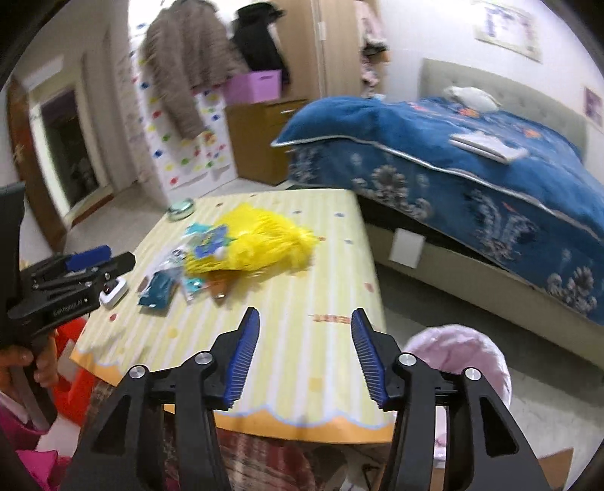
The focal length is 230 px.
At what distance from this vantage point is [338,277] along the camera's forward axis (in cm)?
31.1

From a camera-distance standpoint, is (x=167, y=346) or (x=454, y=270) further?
(x=454, y=270)

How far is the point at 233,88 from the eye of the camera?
1.232 metres

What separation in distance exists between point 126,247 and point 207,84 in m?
1.225

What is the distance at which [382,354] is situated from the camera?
8.0cm

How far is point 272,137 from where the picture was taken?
4.393 feet

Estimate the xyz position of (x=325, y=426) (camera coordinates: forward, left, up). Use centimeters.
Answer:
(17.0, -1.9, -15.3)

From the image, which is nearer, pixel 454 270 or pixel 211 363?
pixel 211 363

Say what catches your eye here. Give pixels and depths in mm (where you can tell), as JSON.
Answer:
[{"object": "blue quilt", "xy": [472, 170], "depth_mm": 359}, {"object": "yellow mesh bag", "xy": [249, 246]}, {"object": "round glass dish", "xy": [181, 210]}]

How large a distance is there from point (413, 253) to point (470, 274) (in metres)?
0.182

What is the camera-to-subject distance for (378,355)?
0.080m

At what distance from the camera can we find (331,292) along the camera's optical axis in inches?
11.47

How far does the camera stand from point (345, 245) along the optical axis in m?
0.367

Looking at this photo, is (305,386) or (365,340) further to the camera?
(305,386)

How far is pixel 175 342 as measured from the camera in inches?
9.54

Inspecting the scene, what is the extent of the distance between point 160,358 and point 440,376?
28.5 cm

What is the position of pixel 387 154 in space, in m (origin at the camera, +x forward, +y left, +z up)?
(0.474, -0.188, 0.235)

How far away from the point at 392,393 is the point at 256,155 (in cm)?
163.7
